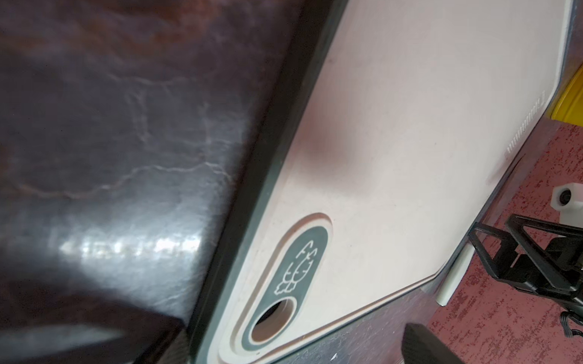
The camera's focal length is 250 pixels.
* **estimated depth of the spot at (x=248, y=31) (millimetres):** 65
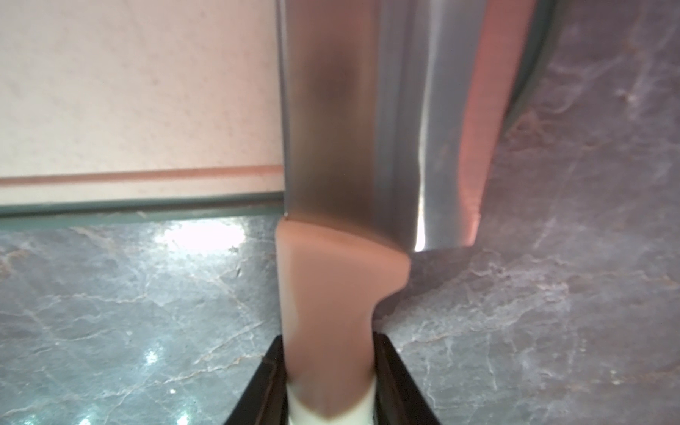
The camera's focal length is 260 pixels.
* **estimated depth of the spot at (x=198, y=229) (millimetres):** 76
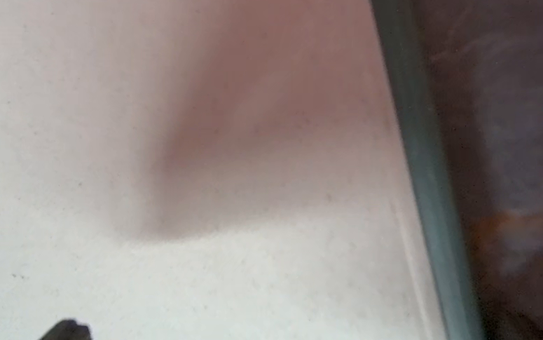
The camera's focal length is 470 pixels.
* **estimated depth of the spot at (x=133, y=19) (millimetres):** 99
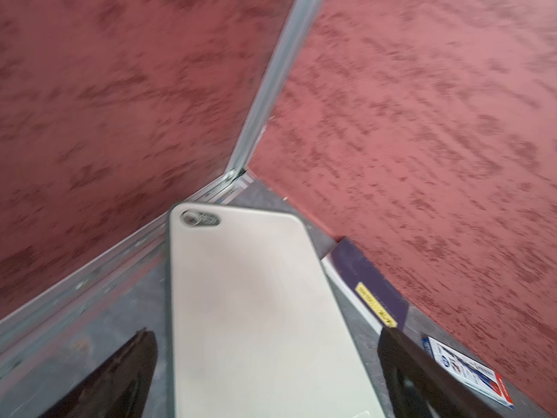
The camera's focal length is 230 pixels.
* **estimated depth of the spot at (x=4, y=332) (millimetres):** 224
